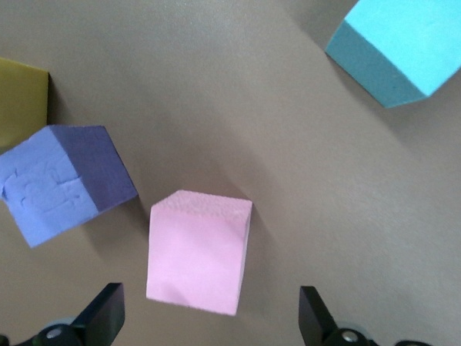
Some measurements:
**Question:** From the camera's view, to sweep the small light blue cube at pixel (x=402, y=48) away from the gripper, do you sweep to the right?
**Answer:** yes

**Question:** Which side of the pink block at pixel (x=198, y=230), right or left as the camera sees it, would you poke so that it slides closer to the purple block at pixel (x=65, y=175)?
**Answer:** right

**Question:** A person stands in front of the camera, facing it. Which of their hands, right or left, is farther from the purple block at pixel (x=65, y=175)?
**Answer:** left

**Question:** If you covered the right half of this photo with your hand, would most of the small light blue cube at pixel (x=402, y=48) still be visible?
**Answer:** no

